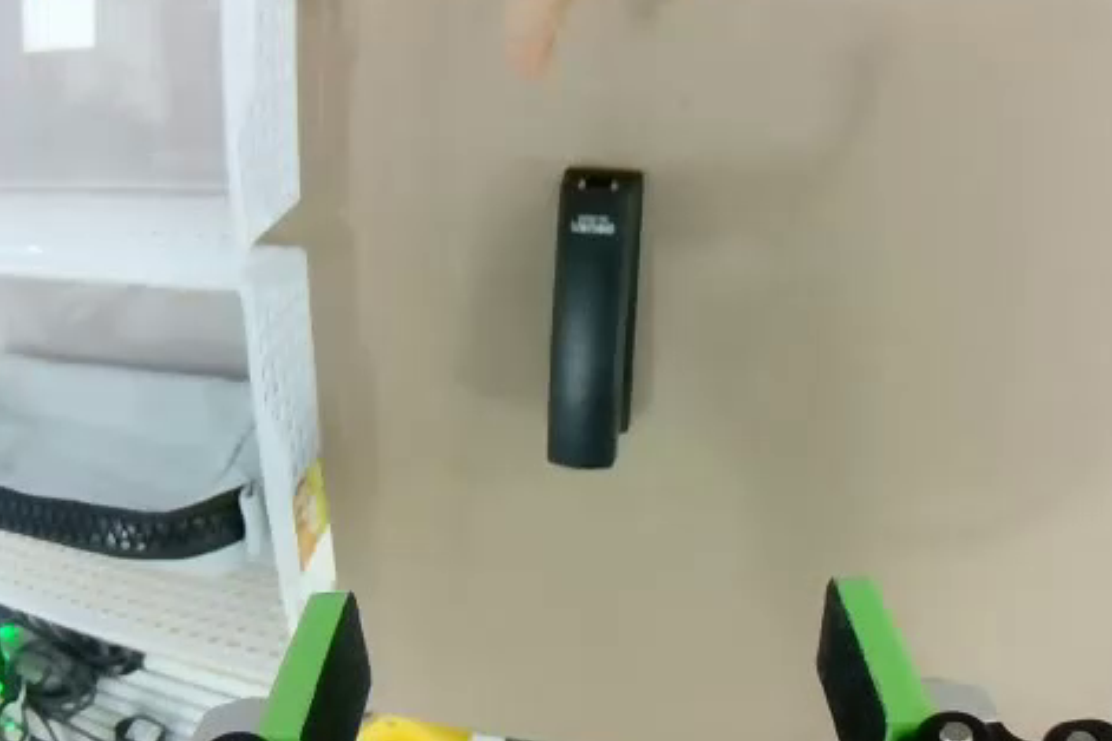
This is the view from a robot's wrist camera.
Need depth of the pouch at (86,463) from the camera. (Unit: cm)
38.1 centimetres.
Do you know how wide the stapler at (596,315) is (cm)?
3.3 centimetres.
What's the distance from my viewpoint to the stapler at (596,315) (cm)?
32.5 centimetres.
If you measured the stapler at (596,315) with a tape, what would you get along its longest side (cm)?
12.1 centimetres.
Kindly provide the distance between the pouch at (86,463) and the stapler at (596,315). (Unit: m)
0.271 metres.
